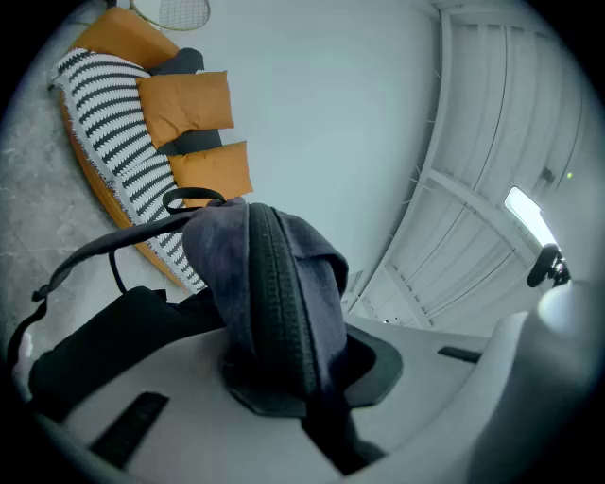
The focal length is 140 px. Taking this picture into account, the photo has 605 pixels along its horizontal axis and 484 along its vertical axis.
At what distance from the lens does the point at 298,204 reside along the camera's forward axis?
1.417m

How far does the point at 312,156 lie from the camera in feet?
3.666

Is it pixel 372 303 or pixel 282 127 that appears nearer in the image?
pixel 282 127

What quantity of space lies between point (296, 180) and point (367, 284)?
3.354 m

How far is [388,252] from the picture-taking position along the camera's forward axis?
2445 millimetres

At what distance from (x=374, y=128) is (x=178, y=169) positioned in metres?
1.576

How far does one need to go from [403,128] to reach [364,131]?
1.697 ft

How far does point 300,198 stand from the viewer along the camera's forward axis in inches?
54.32

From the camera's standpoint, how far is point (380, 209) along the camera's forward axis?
1811 millimetres

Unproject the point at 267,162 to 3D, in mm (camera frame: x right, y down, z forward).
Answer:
(-290, -636, 1045)

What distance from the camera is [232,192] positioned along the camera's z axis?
93.9 centimetres

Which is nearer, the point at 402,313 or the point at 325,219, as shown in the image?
the point at 325,219

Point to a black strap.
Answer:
(105, 250)

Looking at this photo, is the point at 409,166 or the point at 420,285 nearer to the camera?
the point at 409,166

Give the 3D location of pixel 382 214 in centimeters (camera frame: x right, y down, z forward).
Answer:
(114.3, -38.8, 188.6)

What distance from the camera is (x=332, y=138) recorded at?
1043 millimetres

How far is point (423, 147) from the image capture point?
1272mm

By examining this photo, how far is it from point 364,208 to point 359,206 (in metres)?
0.094
